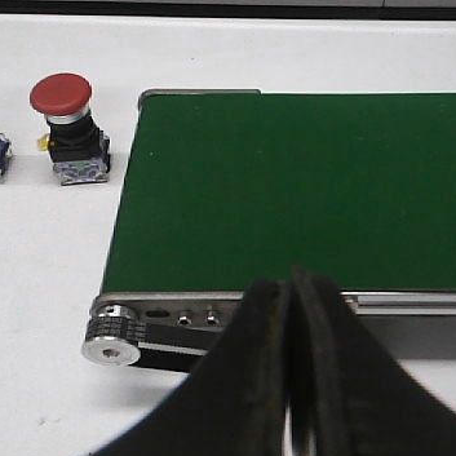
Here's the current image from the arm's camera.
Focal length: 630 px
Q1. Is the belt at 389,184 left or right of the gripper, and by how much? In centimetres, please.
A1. 6.3 cm to the right

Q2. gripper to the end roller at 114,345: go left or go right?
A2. left

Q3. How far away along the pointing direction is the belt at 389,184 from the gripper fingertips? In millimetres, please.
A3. 242 mm

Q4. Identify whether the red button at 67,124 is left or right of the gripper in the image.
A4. left

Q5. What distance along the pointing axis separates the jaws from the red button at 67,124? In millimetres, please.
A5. 301 mm

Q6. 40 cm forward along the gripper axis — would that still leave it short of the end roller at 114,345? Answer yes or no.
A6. no

